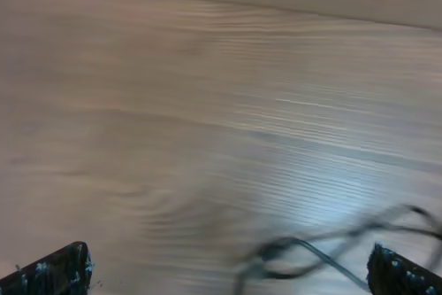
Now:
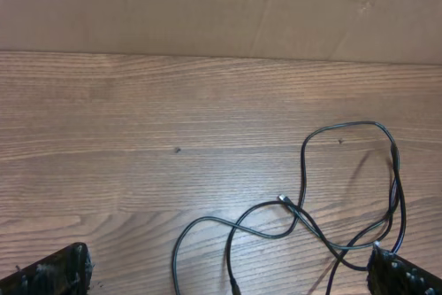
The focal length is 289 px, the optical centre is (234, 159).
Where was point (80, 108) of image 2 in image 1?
[166, 62]
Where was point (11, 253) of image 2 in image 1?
[68, 205]
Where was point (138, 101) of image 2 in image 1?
[231, 63]
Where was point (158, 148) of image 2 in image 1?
[241, 126]
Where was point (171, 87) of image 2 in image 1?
[275, 51]
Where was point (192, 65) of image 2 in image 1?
[309, 27]
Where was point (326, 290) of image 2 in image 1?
out of view
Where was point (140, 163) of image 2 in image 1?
[215, 140]
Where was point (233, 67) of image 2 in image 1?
[367, 36]
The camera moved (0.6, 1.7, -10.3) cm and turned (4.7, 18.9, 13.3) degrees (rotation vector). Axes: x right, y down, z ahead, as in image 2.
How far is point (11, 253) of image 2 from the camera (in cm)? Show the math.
In image 1: (68, 205)
Lens distortion: small
Without the rotation = (68, 205) rotated by (-4.7, -18.9, -13.3) degrees = (-76, 311)
Shift in x = -76 - 11 = -87 px
Pixels from centre = -76 - 234 = -310 px
Depth = (focal length * move right - pixels from centre * move ahead) / shift = (289 * 0.6 - (-310) * (-10.3)) / (-87) = (173.4 - 3193) / (-87) = -3019.6 / (-87) = 34.7 cm
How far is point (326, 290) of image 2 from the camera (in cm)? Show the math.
In image 1: out of view, so can't triangulate
Depth by eye ~ 39.8 cm
